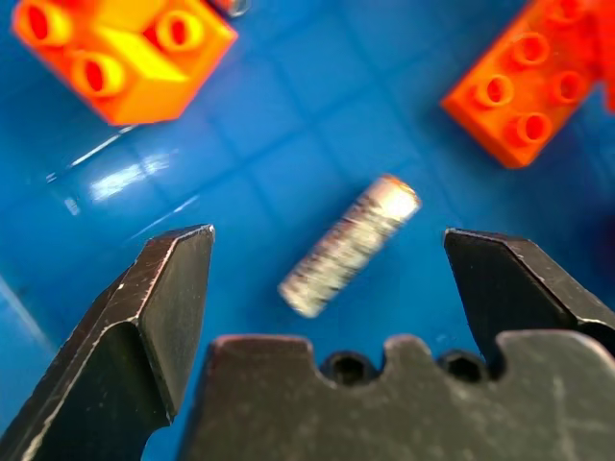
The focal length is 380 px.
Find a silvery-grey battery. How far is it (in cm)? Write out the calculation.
Location: (389, 202)
Opposite edges: (290, 306), (407, 184)
Apparent span = √((407 - 290)² + (306 - 184)²) = 169 px
Actual span ≈ 5.0 cm
Distance from the camera = focal length × actual span / apparent span = 380 × 5.0 / 169 = 11.2 cm
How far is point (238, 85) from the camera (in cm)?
12.1
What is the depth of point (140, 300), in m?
0.06
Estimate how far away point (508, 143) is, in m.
0.12
